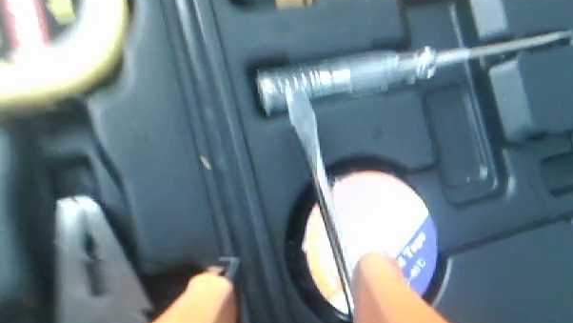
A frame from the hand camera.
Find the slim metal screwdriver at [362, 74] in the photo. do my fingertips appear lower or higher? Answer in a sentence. The fingertips are lower in the photo.
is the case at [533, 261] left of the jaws no
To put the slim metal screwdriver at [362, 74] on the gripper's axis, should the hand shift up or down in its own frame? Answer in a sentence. In the tool frame, the vertical direction toward the slim metal screwdriver at [362, 74] is up.
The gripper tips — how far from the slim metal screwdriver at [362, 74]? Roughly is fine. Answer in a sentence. From the fingertips, the distance to the slim metal screwdriver at [362, 74] comes to 8 cm.
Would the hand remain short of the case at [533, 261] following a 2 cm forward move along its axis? yes
